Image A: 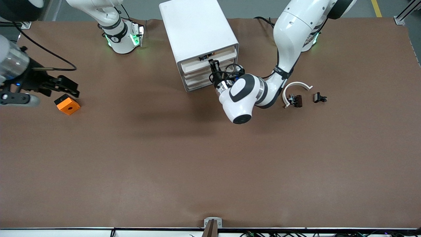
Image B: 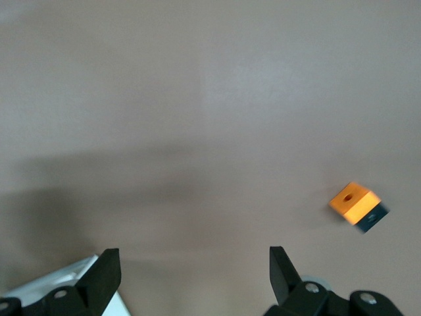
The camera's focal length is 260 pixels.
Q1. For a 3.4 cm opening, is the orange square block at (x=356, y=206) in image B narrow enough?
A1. no

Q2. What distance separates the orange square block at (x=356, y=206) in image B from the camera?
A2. about 52.5 cm

